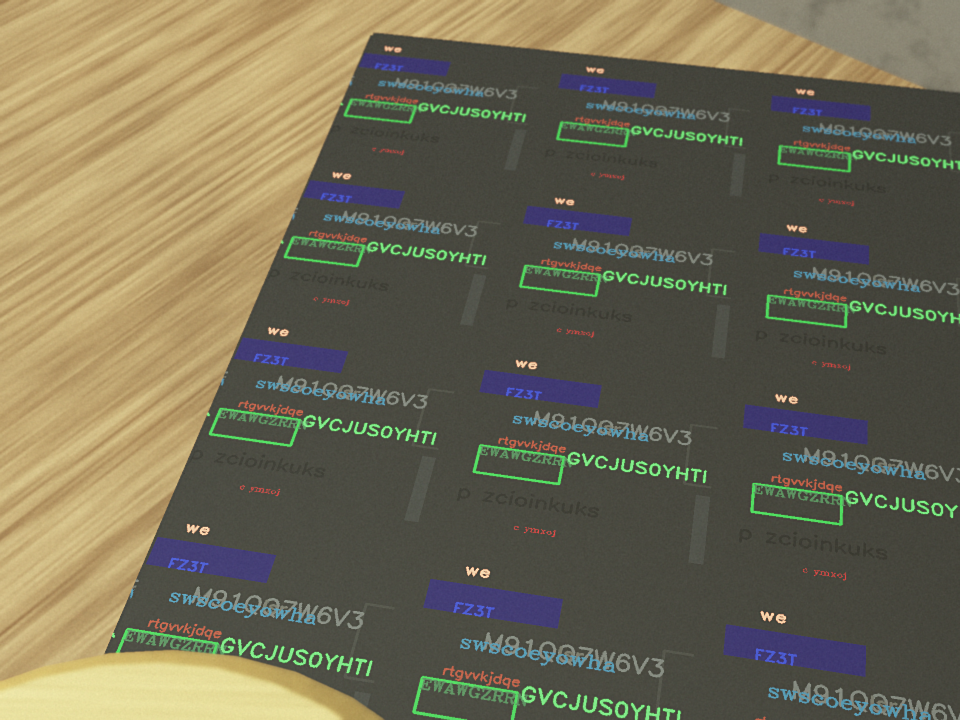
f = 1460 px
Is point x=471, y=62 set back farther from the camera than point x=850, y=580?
yes
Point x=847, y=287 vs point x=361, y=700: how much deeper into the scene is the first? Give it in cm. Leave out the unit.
7.1
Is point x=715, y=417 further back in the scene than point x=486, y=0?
no
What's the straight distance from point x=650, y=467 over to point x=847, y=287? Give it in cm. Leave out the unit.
7.0
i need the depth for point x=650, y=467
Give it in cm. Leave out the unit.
28.6
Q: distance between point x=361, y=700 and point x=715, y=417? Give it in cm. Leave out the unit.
9.4
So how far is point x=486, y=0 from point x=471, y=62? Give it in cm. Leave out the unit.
5.0
